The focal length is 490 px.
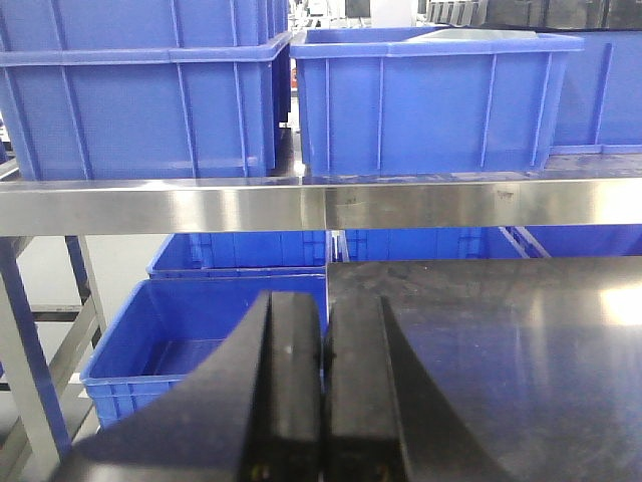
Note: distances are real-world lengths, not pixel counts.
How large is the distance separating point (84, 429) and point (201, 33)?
3.938 feet

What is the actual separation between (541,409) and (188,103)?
489 mm

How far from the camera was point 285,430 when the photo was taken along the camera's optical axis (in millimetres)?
81

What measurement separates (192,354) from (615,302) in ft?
2.725

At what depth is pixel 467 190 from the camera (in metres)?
0.591

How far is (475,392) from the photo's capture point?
1.364ft

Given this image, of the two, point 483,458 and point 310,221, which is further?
point 310,221

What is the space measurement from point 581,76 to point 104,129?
0.651 meters

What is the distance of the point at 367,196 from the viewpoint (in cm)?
59.6

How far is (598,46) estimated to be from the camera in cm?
69.3

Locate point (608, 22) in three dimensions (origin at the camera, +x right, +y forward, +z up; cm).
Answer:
(40.4, 67.5, 26.7)

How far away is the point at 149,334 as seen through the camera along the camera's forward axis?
107.8 centimetres

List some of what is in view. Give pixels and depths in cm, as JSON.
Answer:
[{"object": "shelf rail", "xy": [321, 206], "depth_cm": 60.2}, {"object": "table", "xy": [482, 341], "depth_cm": 47.7}, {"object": "shelf tier", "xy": [431, 206], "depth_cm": 60.0}]

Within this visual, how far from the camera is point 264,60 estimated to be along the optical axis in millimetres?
583

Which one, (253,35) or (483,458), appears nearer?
(483,458)

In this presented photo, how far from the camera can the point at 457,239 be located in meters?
1.308

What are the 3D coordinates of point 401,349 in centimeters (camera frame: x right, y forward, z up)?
(1.8, 9.5, -2.5)

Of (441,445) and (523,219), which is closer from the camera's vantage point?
(441,445)
